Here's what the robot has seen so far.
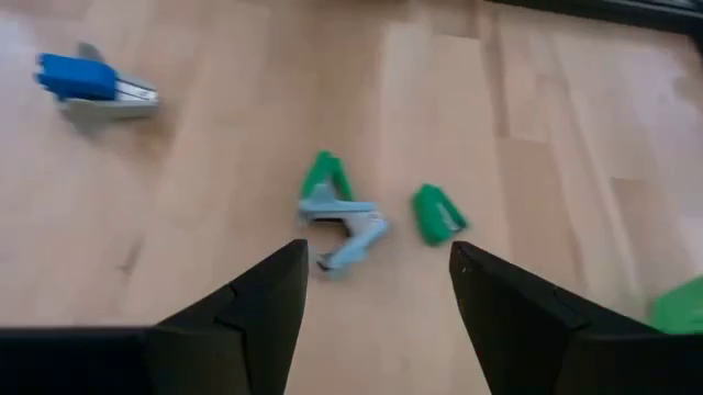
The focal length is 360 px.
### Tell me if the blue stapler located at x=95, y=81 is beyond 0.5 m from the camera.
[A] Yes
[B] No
B

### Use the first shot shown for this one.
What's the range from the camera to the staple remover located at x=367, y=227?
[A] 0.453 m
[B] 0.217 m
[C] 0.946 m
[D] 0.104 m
B

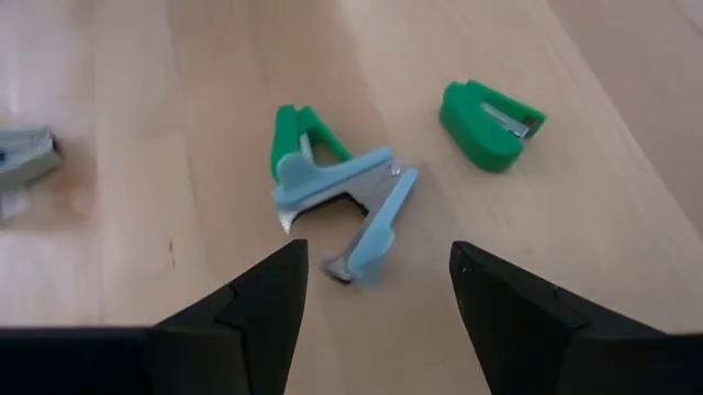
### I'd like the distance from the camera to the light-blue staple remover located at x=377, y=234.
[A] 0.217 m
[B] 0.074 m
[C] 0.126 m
C

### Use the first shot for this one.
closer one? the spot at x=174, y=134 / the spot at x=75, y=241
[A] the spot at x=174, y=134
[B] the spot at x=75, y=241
B

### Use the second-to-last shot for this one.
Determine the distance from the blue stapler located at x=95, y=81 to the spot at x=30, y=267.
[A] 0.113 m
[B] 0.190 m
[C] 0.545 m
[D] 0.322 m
A

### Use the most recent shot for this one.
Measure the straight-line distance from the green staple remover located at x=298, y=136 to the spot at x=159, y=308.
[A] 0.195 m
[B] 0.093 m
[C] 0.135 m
B

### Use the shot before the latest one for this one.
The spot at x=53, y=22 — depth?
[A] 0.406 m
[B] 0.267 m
B

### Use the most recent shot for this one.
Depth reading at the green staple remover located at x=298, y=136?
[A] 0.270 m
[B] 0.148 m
B

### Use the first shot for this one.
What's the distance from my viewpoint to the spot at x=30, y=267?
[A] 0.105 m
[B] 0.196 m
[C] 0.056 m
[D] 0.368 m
B

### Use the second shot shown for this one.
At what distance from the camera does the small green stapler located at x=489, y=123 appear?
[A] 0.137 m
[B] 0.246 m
A

